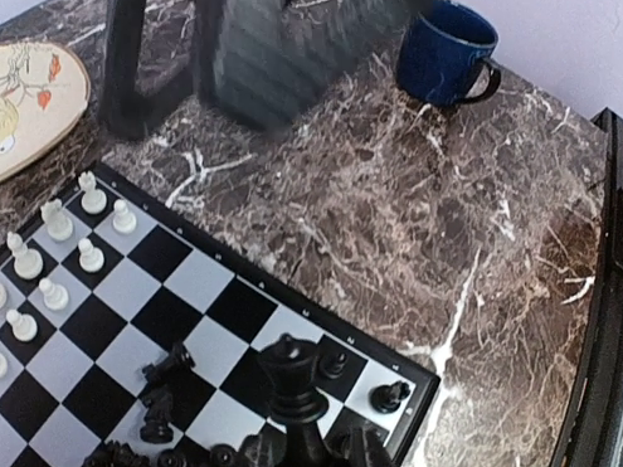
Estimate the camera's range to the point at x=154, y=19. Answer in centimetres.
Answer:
42.8 centimeters
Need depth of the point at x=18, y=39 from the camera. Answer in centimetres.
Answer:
38.0 centimeters
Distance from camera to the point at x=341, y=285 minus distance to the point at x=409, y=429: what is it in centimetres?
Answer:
6.3 centimeters
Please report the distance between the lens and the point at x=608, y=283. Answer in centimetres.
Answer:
33.3 centimeters
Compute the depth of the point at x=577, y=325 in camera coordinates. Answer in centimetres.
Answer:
30.6 centimeters
